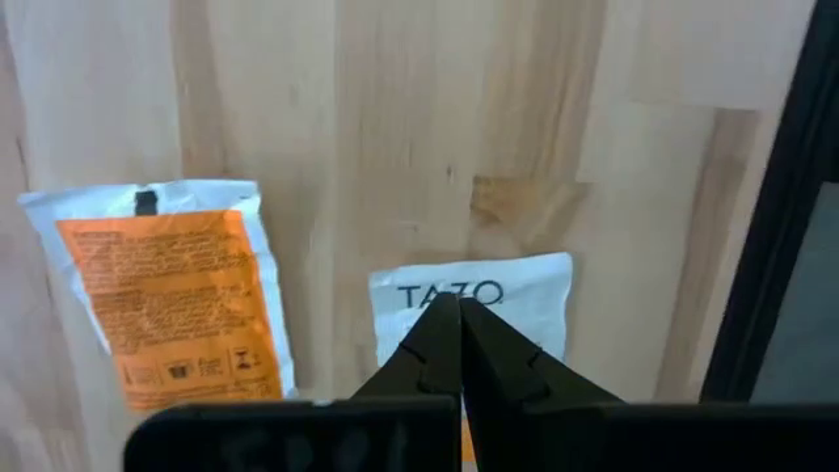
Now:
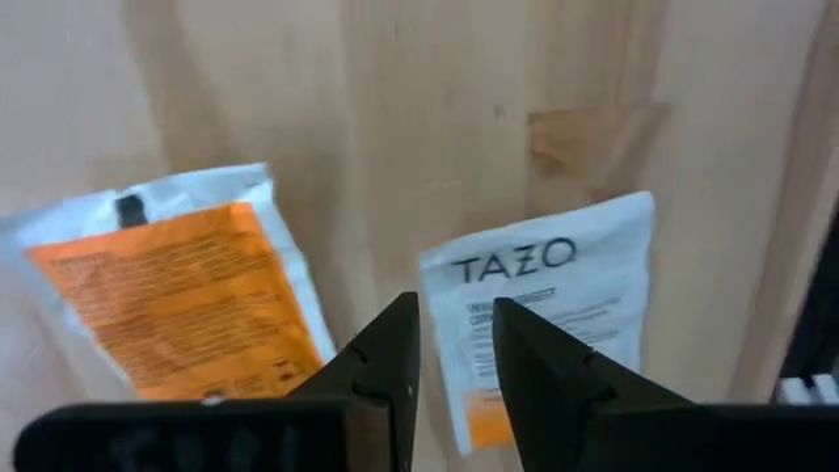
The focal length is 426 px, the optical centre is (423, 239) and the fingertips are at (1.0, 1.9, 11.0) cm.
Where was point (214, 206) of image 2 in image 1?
[212, 209]
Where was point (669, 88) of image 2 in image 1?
[590, 173]
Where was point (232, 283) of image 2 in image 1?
[214, 275]
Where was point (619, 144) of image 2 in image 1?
[547, 212]
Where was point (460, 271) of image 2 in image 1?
[404, 295]
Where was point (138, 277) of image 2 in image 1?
[139, 257]
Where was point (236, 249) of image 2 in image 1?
[222, 247]
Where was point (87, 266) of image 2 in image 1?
[101, 242]
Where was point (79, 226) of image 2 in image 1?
[103, 208]
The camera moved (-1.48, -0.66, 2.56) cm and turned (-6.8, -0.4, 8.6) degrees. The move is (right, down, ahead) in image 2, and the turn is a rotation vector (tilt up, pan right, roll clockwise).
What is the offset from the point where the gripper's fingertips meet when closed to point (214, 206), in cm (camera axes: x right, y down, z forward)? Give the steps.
In image 1: (212, 209)
Lens distortion: small
With the camera's turn undone = (212, 209) rotated by (6.8, 0.4, -8.6) degrees = (207, 190)
Parallax in y = 190 - 206 = -16 px
Pixels from centre = 190 - 239 = -49 px
Depth = (focal length × move down - pixels from centre × move ahead) / parallax = (426 × (-0.66) - (-49) × 2.56) / (-16) = (-281.16 - (-125.44)) / (-16) = -155.72 / (-16) = 9.7 cm
Right of the camera = (x - centre x) × depth / focal length = (214 - 423) × 9.7 / 426 = -4.8 cm
Down from the camera = (y - centre y) × depth / focal length = (206 - 239) × 9.7 / 426 = -0.8 cm
Offset = (right, down, depth) - fingertips = (-4.8, -0.8, 9.7) - (1.0, 1.9, 11.0) = (-5.8, -2.7, -1.3) cm
Is that point where the fingertips would close? no
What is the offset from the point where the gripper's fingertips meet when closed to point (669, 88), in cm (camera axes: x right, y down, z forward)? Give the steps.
In image 1: (590, 173)
Lens distortion: small
With the camera's turn undone = (590, 173) rotated by (6.8, 0.4, -8.6) degrees = (582, 94)
Parallax in x = 582 - 669 = -87 px
Pixels from centre = 582 - 423 = 159 px
Depth = (focal length × move right - pixels from centre × move ahead) / parallax = (426 × (-1.48) - 159 × 2.56) / (-87) = (-630.48 - 407.04) / (-87) = -1037.52 / (-87) = 11.9 cm
Right of the camera = (x - centre x) × depth / focal length = (669 - 423) × 11.9 / 426 = 6.9 cm
Down from the camera = (y - centre y) × depth / focal length = (88 - 239) × 11.9 / 426 = -4.2 cm
Offset = (right, down, depth) - fingertips = (6.9, -4.2, 11.9) - (1.0, 1.9, 11.0) = (5.9, -6.1, 0.9) cm
Is that point where the fingertips would close? no
